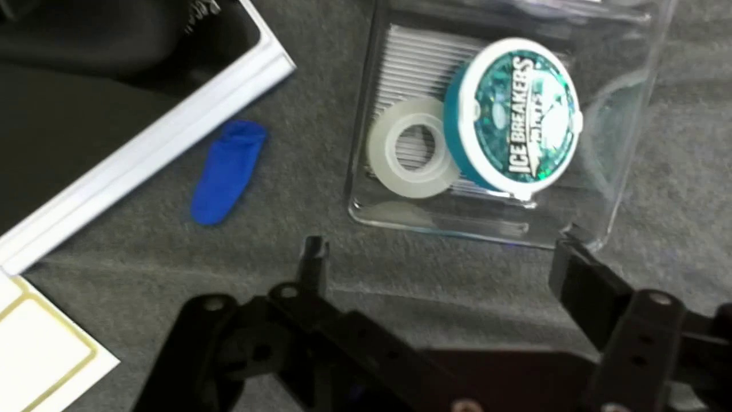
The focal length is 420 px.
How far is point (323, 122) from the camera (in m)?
0.244
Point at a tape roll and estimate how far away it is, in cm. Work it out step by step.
Position in the image: (418, 183)
Edge pixels: (398, 103), (422, 197)
Size in pixels = sqrt((422 - 398)^2 + (197 - 103)^2) = 97 px
True size ≈ 5.6 cm
Distance from the camera = focal length * true size / size in pixels = 420 * 5.6 / 97 = 24.2 cm
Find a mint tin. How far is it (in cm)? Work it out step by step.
Position in the image: (512, 106)
Edge pixels: (466, 67), (563, 172)
Size in pixels = sqrt((563 - 466)^2 + (172 - 67)^2) = 143 px
True size ≈ 7.8 cm
Distance from the camera = focal length * true size / size in pixels = 420 * 7.8 / 143 = 22.9 cm
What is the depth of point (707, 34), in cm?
24.9
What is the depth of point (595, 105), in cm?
25.2
